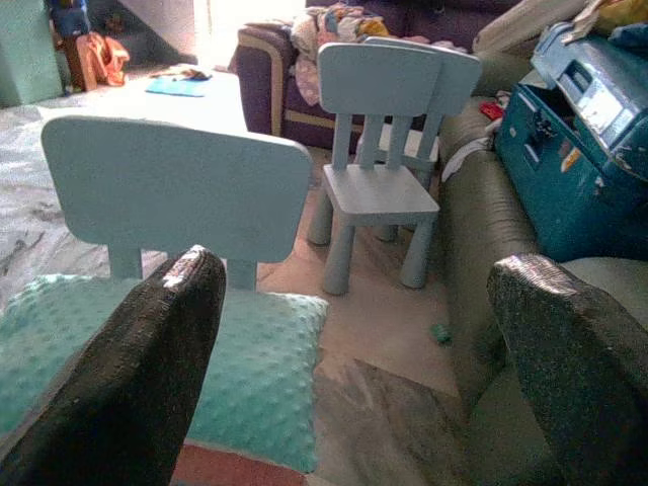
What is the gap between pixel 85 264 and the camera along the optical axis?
1302 mm

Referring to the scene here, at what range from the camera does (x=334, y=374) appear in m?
1.072

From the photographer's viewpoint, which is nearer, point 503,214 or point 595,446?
point 595,446

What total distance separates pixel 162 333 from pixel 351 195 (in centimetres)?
117.1

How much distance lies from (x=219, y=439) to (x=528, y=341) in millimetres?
453

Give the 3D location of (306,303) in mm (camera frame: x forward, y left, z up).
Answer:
(621, 27, -103)

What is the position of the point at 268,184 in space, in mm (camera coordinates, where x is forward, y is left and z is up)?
(604, 81, 74)

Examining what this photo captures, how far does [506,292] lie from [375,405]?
100.5 cm

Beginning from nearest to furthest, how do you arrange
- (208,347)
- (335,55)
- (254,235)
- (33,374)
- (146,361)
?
(146,361) < (208,347) < (33,374) < (254,235) < (335,55)

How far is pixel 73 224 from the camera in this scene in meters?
0.635

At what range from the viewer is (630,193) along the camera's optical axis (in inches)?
23.54

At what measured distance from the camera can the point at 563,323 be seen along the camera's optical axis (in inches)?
2.91

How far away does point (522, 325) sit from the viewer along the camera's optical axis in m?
0.088

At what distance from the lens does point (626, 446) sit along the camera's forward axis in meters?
0.064

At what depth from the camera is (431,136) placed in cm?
142.9

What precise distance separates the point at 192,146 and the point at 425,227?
0.832m

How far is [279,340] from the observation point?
53.4cm

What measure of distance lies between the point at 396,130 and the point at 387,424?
2.946 ft

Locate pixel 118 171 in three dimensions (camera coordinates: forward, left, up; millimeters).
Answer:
(597, 299, 93)

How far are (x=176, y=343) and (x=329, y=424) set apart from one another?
980 mm

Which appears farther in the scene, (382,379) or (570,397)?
(382,379)

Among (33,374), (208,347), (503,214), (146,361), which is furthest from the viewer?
(503,214)

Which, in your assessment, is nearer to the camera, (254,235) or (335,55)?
(254,235)
